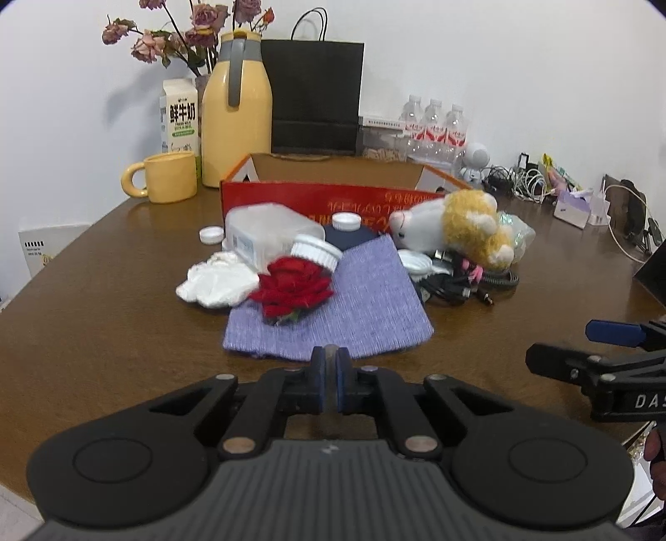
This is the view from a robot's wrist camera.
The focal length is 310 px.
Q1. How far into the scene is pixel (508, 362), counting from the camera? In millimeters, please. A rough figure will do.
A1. 201 millimetres.

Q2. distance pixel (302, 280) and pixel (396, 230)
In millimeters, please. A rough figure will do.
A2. 143 millimetres.

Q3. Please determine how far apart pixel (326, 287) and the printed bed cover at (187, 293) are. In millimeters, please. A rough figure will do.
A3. I can't spot any printed bed cover.

